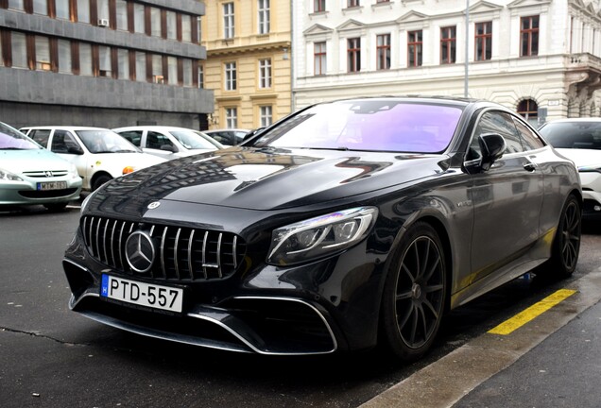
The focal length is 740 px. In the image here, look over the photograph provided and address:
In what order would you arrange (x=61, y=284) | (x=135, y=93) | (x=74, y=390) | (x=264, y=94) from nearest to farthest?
(x=74, y=390) < (x=61, y=284) < (x=135, y=93) < (x=264, y=94)

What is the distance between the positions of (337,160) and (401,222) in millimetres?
784

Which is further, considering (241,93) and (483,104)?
(241,93)

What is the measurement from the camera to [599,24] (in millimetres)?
45438

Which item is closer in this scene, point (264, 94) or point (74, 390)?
point (74, 390)

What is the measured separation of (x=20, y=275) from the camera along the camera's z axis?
614 cm

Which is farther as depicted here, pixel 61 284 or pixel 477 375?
pixel 61 284

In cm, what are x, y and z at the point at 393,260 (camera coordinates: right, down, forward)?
(43, 26, 344)

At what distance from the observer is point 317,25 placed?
4722 centimetres

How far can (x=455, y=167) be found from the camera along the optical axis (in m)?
4.23

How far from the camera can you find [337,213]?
3.32m

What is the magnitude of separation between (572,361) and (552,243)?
6.70ft

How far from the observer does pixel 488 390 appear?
3.28 meters

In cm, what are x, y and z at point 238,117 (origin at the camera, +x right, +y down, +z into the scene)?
(-425, -593, 5066)

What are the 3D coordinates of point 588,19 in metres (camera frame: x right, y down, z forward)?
(16.65, -10.69, 42.72)

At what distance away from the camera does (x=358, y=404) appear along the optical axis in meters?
3.15

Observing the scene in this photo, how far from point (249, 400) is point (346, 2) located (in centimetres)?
4542

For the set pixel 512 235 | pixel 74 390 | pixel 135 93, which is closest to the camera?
pixel 74 390

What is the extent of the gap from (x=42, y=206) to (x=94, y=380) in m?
10.6

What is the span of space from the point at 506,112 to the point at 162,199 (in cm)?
296

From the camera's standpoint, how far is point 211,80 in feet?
171

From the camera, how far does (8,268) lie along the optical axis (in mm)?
6457

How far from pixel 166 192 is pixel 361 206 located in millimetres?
975
